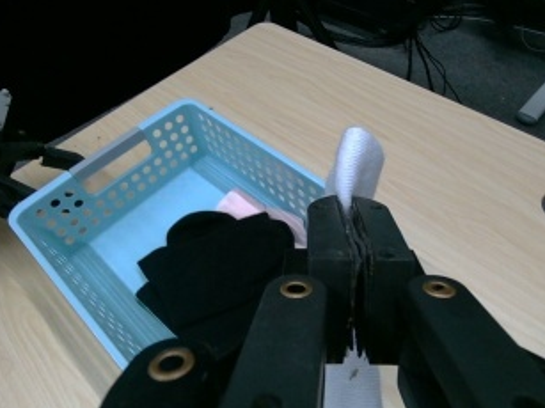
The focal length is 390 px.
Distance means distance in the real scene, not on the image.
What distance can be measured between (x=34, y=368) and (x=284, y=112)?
15.29 inches

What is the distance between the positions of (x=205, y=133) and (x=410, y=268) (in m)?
0.403

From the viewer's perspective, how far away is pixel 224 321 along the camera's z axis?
1.144 feet

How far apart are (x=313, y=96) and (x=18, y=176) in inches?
15.59

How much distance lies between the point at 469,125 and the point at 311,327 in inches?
19.27

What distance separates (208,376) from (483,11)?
215.5 cm

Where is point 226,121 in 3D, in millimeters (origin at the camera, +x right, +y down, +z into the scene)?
(-46, -85, 403)

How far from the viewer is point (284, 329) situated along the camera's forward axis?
61 millimetres

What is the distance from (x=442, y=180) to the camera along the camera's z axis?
1.390 ft

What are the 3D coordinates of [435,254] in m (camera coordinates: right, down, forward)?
(0.164, 0.051, 0.373)

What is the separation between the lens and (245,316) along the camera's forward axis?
1.134 ft

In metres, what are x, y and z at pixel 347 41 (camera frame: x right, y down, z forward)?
(0.344, -0.746, 1.741)

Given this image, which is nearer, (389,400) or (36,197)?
(389,400)

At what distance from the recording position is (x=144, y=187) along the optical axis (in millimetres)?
446

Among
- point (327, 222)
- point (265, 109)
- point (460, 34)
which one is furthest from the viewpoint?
point (460, 34)

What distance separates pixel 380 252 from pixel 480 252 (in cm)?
34.6

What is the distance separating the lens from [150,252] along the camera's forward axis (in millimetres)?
416

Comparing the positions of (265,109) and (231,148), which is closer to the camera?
(231,148)

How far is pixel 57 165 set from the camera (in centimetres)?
47.7

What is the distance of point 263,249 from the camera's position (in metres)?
0.371

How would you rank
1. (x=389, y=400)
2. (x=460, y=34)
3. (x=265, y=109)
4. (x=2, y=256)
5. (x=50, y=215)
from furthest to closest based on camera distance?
1. (x=460, y=34)
2. (x=265, y=109)
3. (x=2, y=256)
4. (x=50, y=215)
5. (x=389, y=400)

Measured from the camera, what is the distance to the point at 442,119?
18.85 inches
